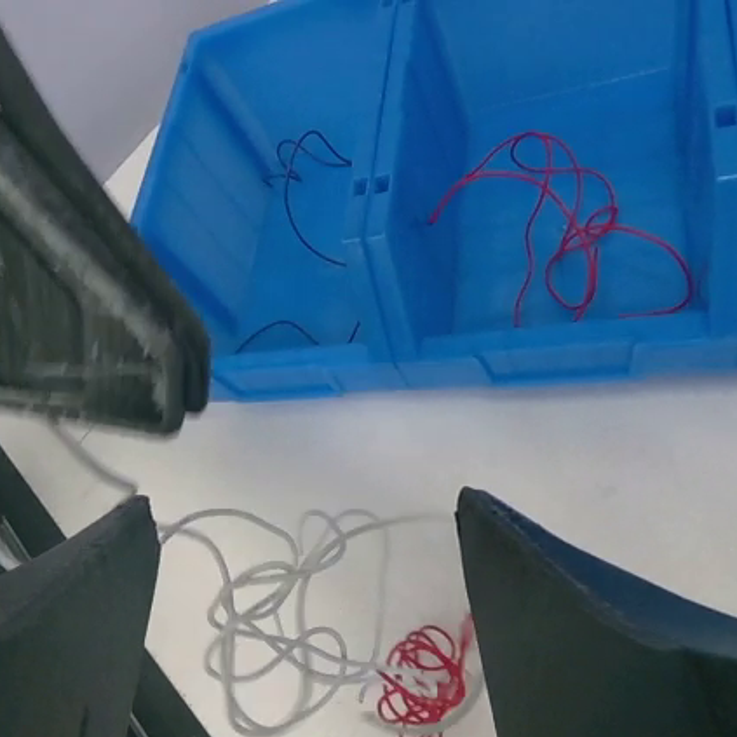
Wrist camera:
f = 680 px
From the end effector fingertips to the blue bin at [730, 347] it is 9.1 in.
